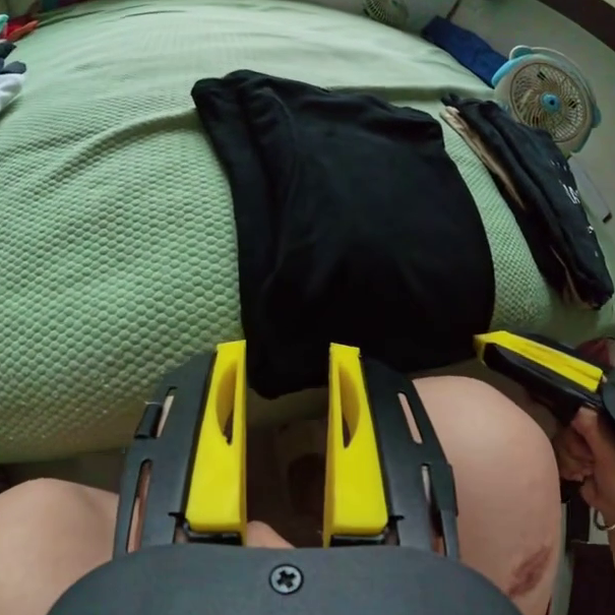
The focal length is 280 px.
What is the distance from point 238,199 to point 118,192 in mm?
110

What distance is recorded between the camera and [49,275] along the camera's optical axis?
0.174 m

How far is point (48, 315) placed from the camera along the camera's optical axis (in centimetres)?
16.5

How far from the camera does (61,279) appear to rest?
17.7 centimetres

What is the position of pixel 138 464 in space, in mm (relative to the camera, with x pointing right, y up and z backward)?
(-48, -43, -63)

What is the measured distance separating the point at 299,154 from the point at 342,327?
0.180 metres

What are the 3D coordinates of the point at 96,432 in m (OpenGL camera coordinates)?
(-0.171, -0.093, -0.174)

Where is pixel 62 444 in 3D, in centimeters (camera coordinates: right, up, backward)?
(-20.7, -10.4, -16.3)

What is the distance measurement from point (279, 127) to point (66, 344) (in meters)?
0.285

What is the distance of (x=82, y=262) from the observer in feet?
0.612

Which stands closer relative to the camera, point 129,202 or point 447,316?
point 129,202

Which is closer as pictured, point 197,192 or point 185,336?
point 185,336

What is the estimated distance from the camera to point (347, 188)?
0.260 meters

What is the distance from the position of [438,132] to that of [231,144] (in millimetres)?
280

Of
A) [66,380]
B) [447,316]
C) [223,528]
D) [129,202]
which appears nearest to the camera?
[223,528]

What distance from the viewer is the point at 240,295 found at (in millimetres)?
211

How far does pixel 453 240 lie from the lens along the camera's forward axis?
10.89 inches

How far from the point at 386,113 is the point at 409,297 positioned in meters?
0.284

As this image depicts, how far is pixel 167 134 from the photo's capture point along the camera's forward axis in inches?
10.04

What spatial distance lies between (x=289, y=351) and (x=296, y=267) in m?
0.063

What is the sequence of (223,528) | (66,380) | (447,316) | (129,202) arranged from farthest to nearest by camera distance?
1. (447,316)
2. (129,202)
3. (66,380)
4. (223,528)

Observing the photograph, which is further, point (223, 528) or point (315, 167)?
point (315, 167)

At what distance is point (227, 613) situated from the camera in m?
0.030
